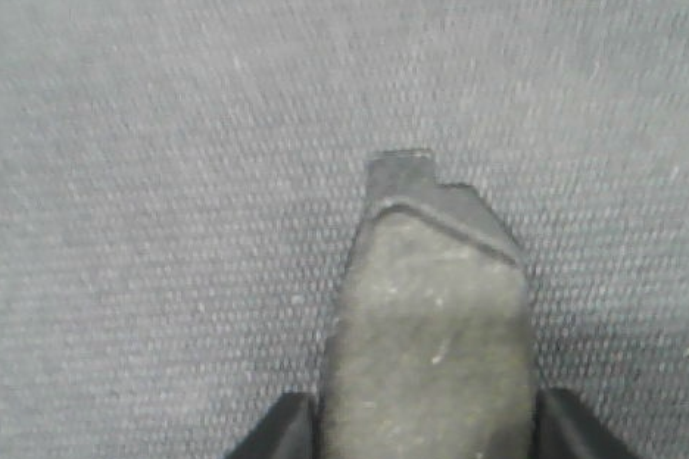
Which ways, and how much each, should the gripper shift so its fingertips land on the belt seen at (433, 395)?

right by 0.001 metres, up by 0.008 metres and forward by 0.001 metres

